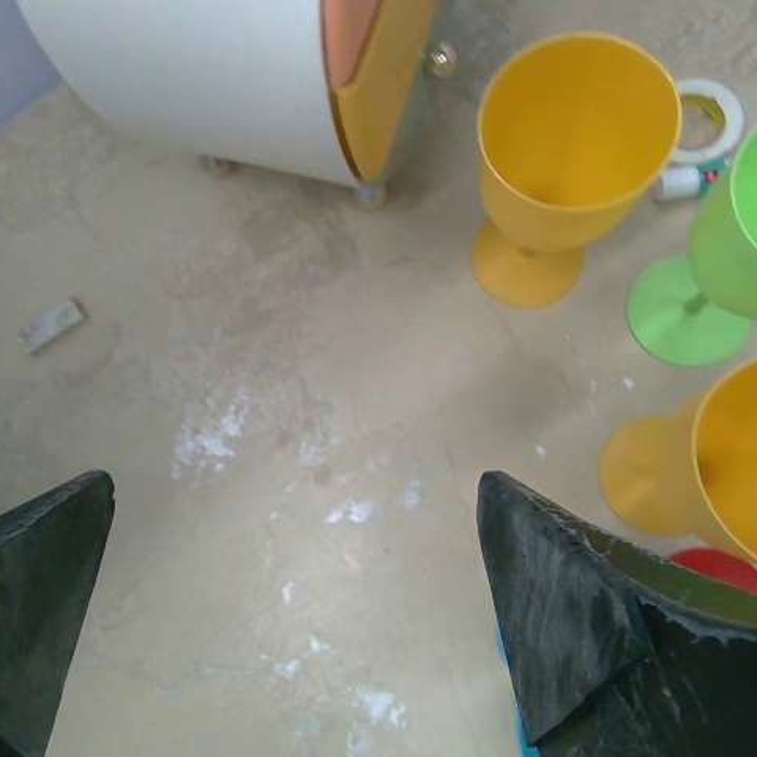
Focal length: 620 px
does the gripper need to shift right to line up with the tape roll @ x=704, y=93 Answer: yep
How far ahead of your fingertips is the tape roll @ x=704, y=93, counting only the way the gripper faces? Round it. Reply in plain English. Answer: The approach depth from the fingertips to the tape roll @ x=704, y=93 is about 34 centimeters.
